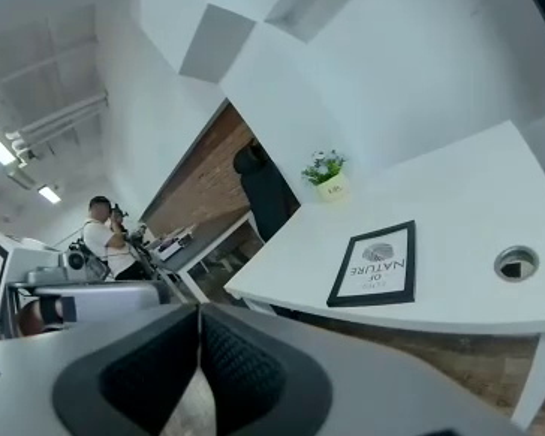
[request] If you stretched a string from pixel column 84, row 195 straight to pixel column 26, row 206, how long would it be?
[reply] About 4.7 ft
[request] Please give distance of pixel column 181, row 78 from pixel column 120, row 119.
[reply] About 5.3 ft
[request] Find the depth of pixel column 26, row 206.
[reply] About 10.1 ft
